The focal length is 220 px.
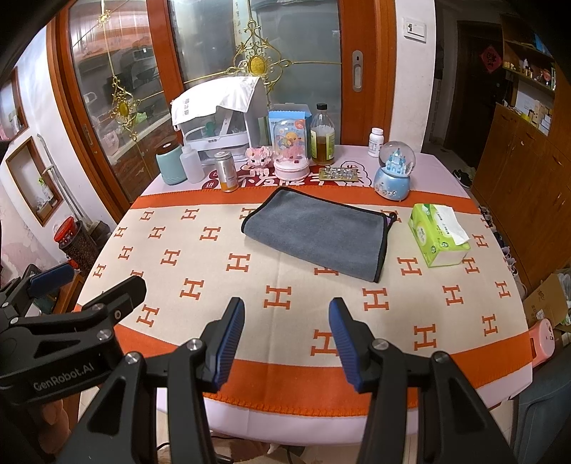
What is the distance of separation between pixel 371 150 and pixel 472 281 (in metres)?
0.549

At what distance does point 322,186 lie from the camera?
0.586 meters

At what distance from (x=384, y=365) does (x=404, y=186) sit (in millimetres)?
531

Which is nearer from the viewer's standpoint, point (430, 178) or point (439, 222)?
point (439, 222)

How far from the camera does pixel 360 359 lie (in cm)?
7.7

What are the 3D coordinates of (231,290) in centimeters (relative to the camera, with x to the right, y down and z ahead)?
(-10.4, 8.5, 39.6)

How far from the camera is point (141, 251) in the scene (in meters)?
0.485

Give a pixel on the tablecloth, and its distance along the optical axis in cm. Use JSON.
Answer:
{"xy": [200, 264], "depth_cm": 44.1}

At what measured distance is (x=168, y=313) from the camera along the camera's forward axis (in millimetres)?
369

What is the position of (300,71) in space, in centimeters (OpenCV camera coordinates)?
(5.0, -62.5, 60.0)

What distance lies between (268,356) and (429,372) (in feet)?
0.947

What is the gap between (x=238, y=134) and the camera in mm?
636

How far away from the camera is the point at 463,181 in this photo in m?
1.776

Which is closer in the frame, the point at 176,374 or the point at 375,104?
the point at 176,374

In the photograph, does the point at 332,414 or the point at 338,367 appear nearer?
the point at 332,414

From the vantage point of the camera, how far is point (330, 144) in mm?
607

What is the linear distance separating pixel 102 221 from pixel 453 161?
3957mm

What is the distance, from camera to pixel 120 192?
1092 millimetres
